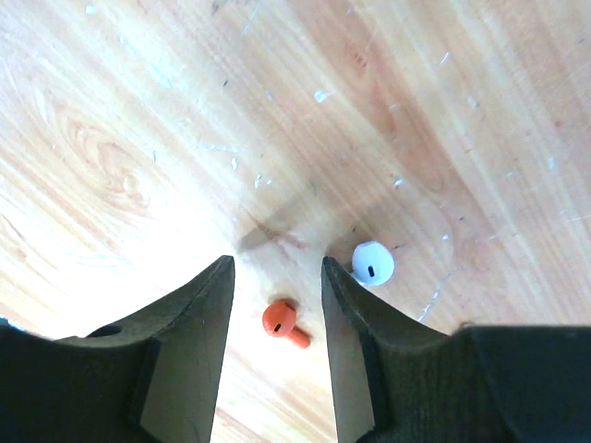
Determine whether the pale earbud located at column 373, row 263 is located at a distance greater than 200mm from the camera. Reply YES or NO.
NO
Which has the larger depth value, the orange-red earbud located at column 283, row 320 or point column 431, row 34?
orange-red earbud located at column 283, row 320
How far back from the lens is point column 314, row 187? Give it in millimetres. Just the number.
132
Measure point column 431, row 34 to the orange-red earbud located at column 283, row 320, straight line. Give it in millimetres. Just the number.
126
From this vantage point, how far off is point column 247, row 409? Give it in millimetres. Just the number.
239
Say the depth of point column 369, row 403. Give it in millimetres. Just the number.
61
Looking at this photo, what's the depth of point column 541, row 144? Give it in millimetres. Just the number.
107
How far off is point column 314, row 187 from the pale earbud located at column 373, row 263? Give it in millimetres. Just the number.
37
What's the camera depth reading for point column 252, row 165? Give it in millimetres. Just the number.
131
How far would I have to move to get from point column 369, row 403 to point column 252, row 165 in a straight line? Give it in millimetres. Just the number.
91
